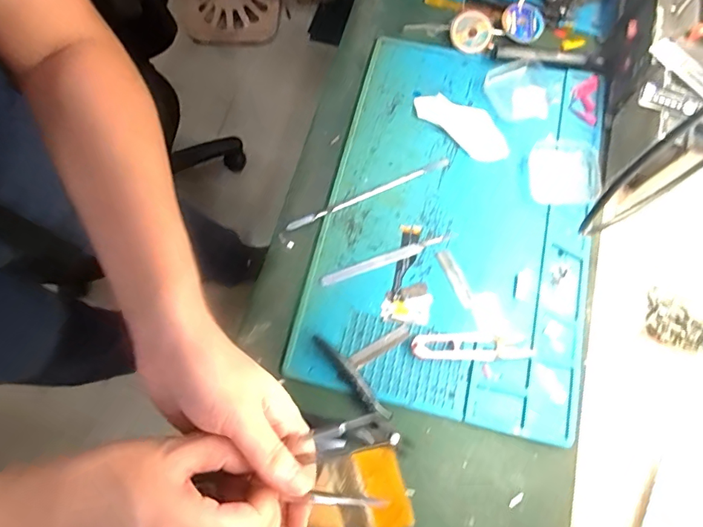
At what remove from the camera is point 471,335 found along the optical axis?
39.2 cm

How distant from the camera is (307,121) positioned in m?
1.42

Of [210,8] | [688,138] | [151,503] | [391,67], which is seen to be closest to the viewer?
[151,503]

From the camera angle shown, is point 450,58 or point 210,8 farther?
point 210,8

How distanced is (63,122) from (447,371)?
347mm

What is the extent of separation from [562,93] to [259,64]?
1201 millimetres

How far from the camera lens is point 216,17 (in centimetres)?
141.2

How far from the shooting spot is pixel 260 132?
1411 mm

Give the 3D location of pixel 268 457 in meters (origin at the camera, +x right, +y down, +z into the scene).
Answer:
(-0.048, 0.112, 0.259)

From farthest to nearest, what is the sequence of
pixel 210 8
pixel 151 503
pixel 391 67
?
pixel 210 8 > pixel 391 67 > pixel 151 503

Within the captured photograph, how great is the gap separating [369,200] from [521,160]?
6.18 inches

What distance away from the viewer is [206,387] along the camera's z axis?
0.25m

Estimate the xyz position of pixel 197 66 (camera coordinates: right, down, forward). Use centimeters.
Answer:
(-48.8, -62.6, 142.4)

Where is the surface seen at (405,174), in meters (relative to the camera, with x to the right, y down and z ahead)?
(0.053, -0.088, 0.449)

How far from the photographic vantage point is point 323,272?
0.42 meters

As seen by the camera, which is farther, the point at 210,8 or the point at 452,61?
the point at 210,8

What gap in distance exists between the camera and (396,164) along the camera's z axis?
1.481ft

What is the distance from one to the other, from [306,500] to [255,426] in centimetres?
6.7

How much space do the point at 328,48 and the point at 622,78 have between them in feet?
3.75

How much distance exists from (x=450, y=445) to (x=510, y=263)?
17.0 cm

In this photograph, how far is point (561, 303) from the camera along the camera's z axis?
40.3 cm

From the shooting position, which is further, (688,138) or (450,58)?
(450,58)

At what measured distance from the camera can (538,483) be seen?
36.0 centimetres
